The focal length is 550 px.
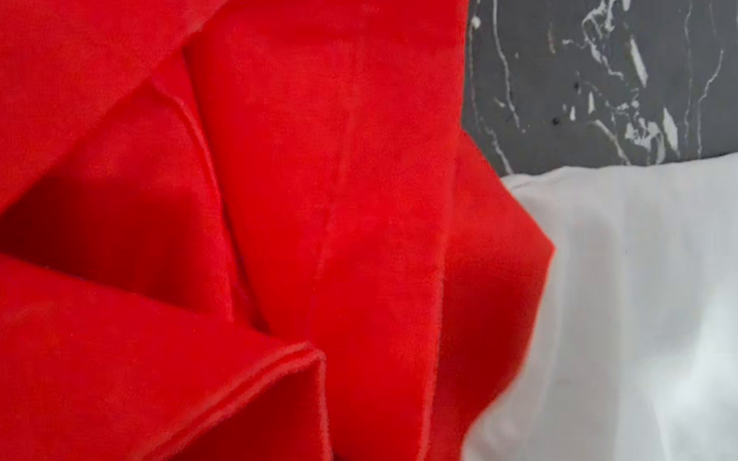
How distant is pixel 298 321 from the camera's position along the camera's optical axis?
0.287 feet

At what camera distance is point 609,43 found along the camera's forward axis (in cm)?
22.0

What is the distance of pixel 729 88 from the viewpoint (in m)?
0.290

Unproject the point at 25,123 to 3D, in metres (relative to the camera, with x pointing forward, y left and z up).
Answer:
(0.056, 0.038, 0.011)

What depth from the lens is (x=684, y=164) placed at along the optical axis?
0.832ft

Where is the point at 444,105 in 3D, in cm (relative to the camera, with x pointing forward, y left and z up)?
(9.9, -1.1, 1.9)

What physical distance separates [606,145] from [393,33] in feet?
0.466

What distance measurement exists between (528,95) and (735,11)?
6.43 inches

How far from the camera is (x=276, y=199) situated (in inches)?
3.45

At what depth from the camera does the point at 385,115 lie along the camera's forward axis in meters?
0.095

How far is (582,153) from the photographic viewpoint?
0.207 m

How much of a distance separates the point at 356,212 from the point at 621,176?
15.5 cm

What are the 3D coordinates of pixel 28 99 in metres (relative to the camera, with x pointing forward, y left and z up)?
(0.056, 0.038, 0.014)

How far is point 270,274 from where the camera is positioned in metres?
0.088

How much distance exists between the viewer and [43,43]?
58mm
